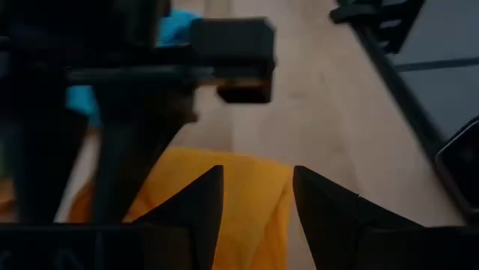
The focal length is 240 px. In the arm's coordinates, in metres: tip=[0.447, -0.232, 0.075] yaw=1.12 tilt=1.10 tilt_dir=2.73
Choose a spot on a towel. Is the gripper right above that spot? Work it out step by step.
Towel: at (251, 244)
Spot straight below the gripper: (265, 234)
Gap right in the image ≈ -0.009 m
Gap up in the image ≈ -0.007 m
Image right, in the arm's axes = (cos(yaw), sin(yaw)) = (cos(1.12), sin(1.12)) = (0.436, 0.900)
Image up, in the arm's axes = (-sin(yaw), cos(yaw)) = (-0.900, 0.436)
Move = gap right × image right + gap up × image up = -0.009 × (0.436, 0.900) + (-0.007) × (-0.900, 0.436) = (0.002, -0.011) m
New position = tip + move = (0.447, -0.232) + (0.002, -0.011) = (0.449, -0.243) m
Length of the move = √(0.002² + (-0.011)²) = 0.011 m
Lined up (within 0.02 m)? 0.011 < 0.02, so yes
